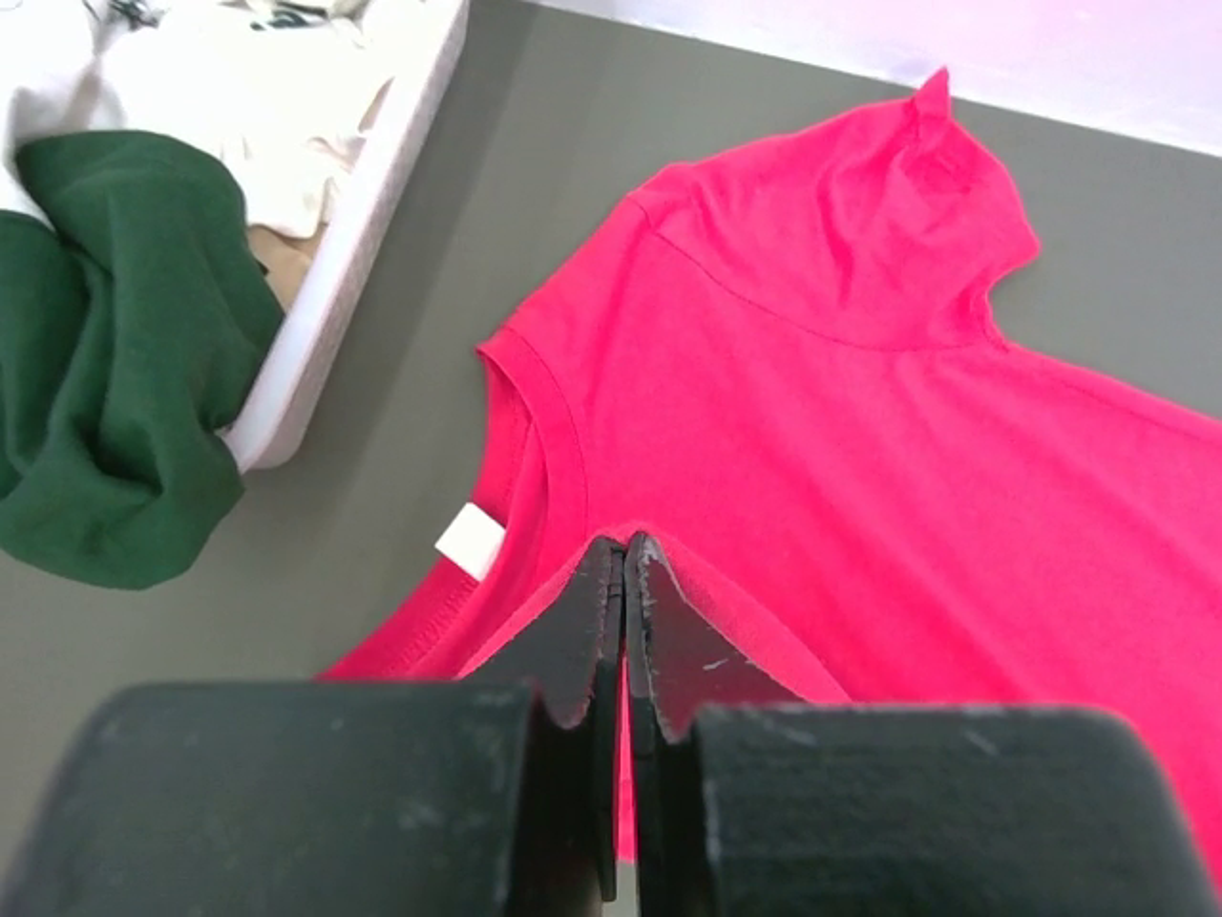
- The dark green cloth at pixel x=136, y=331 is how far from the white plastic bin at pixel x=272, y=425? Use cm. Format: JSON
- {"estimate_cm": 5.0}
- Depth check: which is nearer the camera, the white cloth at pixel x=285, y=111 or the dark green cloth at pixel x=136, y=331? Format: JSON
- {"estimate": "dark green cloth"}
